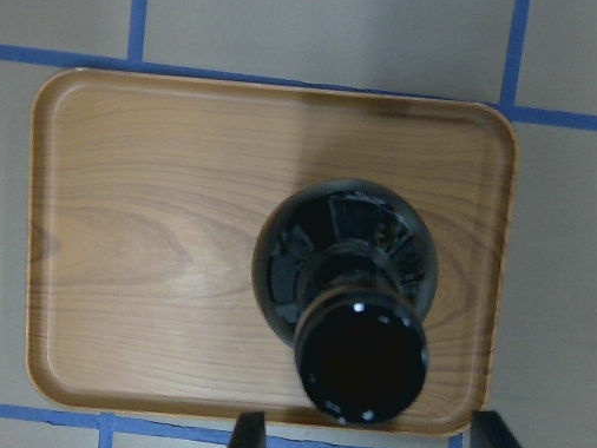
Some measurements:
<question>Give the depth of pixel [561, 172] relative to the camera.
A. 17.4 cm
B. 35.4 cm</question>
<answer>B.</answer>
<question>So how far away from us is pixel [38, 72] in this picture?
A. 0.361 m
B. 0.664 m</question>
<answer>A.</answer>
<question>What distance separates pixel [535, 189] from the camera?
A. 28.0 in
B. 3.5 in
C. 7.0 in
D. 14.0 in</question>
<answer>D.</answer>
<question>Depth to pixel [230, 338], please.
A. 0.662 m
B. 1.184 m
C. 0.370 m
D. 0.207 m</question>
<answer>C.</answer>
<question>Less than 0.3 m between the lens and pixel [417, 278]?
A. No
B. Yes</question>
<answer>B.</answer>
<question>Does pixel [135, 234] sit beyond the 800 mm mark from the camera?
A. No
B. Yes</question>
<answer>A.</answer>
